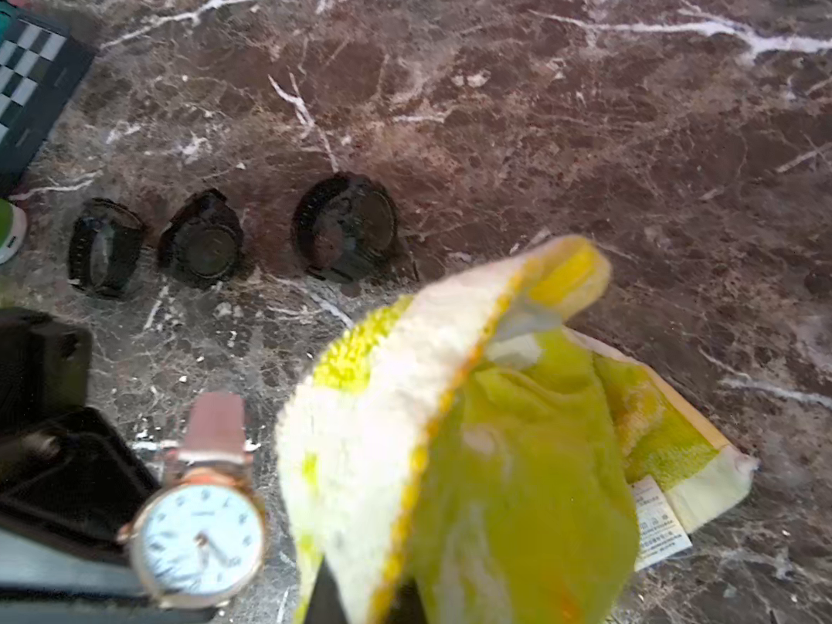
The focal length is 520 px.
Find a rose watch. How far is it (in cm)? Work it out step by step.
Location: (191, 537)
Edge pixels: (137, 512), (253, 492)
Size in the image = sqrt((253 - 137)^2 + (512 - 492)^2) = 118 px
True size ≈ 2.6 cm
Distance = focal length * true size / size in the image = 520 * 2.6 / 118 = 11.5 cm
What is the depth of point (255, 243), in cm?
42.1
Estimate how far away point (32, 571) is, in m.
0.119
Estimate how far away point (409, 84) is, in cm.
40.9
